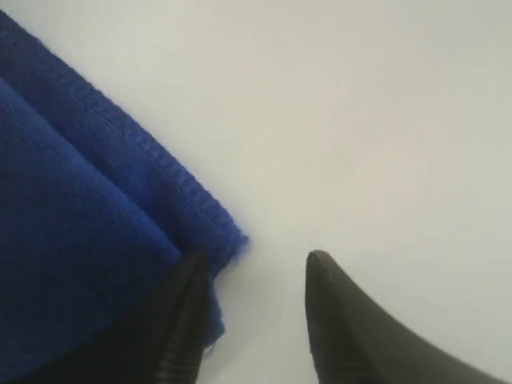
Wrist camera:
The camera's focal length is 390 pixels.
Input: distance gripper fingertips→the blue towel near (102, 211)? Tell me briefly.
Output: 61 mm from the fingertips.
